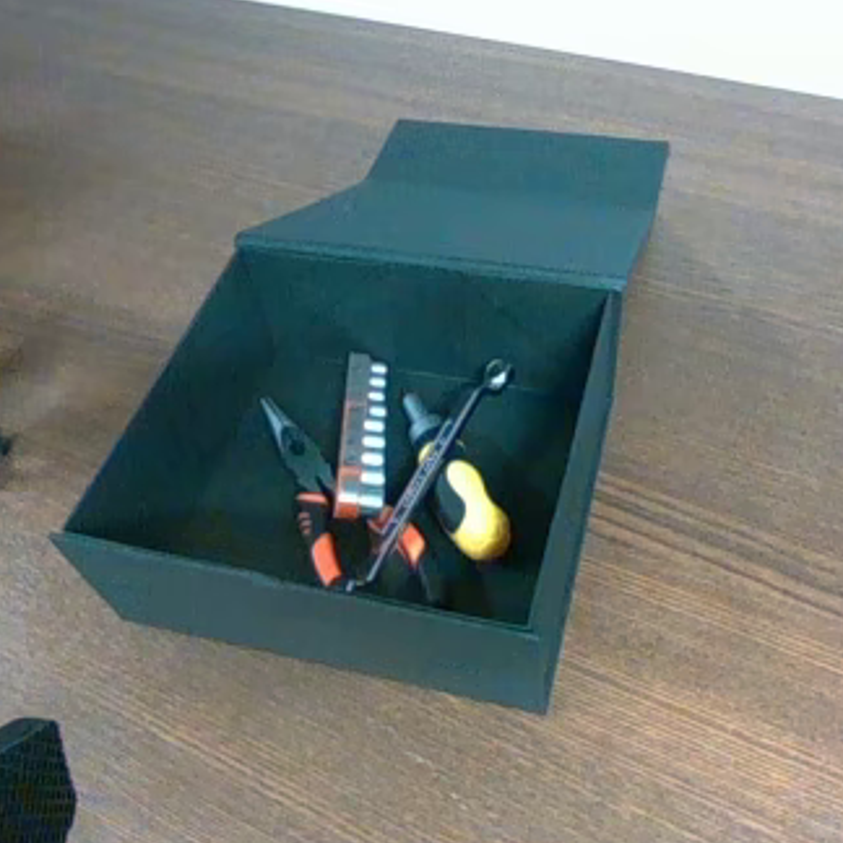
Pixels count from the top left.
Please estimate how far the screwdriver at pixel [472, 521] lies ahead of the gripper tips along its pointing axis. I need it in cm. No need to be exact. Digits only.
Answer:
27
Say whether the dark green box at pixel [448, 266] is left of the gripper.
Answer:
yep
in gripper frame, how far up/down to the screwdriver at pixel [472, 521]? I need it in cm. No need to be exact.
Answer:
11 down
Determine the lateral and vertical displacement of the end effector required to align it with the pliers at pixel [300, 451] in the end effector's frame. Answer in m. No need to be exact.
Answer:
0.09 to the left; 0.11 down
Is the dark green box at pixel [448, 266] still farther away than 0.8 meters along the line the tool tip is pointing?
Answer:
nope
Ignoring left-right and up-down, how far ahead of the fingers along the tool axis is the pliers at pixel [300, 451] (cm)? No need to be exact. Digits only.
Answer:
33
